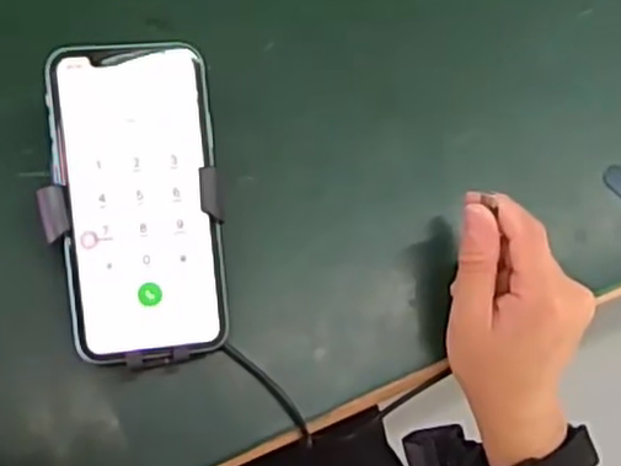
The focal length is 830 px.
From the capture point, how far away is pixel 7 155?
0.428 m

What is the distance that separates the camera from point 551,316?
40.0 cm

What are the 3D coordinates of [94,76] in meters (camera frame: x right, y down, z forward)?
(-0.102, -0.073, 0.393)

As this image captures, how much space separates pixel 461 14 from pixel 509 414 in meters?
0.226

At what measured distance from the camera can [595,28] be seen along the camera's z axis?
51.0 centimetres

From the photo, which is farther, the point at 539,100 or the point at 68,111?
the point at 539,100

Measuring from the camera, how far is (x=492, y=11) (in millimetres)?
497

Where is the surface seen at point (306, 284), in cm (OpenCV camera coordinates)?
(-0.2, 2.8, 45.2)

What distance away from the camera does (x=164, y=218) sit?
40.3 cm

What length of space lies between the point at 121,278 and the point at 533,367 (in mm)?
203

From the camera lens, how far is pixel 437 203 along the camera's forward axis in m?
0.467

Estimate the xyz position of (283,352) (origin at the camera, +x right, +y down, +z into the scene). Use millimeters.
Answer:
(-15, 63, 437)

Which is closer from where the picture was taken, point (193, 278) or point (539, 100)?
point (193, 278)

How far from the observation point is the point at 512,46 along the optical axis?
491 mm

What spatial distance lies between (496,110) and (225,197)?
15.9 centimetres

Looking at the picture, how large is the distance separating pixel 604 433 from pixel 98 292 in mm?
1236

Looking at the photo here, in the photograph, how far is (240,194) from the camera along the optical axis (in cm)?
45.5

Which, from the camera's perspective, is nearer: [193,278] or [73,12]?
[193,278]

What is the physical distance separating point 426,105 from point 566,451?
0.200 meters

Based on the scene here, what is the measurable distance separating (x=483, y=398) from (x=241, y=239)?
0.499 ft

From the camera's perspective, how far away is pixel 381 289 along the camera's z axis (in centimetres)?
45.1
